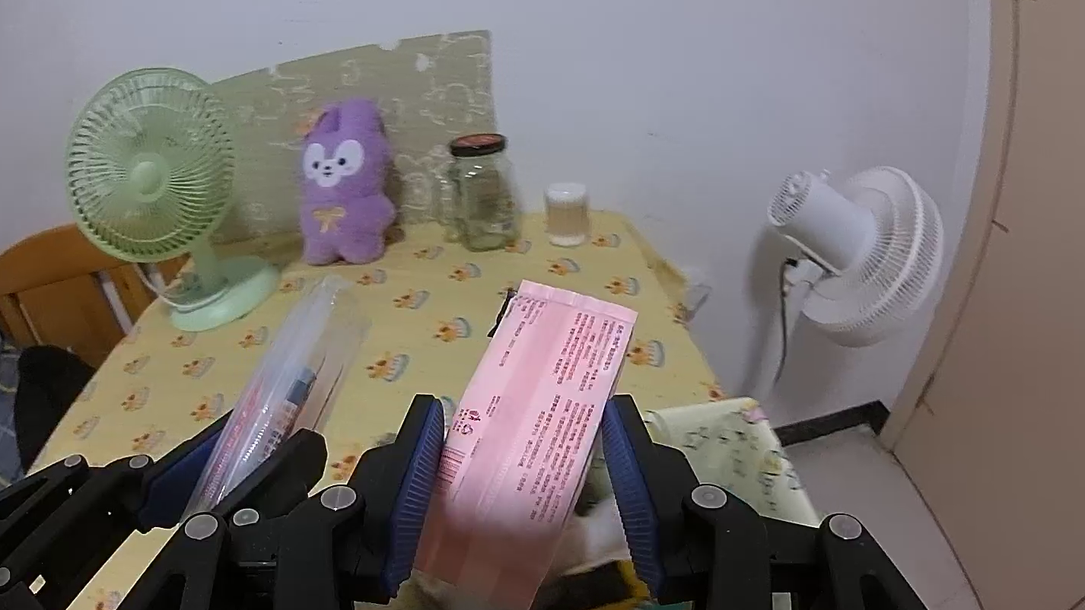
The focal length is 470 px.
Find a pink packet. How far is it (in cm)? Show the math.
Pixel: (519, 440)
Endpoints: (454, 419), (588, 466)
Size in pixels = √((588 - 454)² + (466 - 419)²) = 142 px
True size ≈ 3.7 cm
Depth = focal length · true size / size in pixels = 470 · 3.7 / 142 = 12.2 cm
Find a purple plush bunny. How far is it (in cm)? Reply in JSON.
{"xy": [345, 158], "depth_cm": 55.8}
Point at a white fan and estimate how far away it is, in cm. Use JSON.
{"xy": [870, 237], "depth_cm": 52.8}
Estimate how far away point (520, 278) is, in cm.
53.1
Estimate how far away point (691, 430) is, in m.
0.22
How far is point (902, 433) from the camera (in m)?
0.94
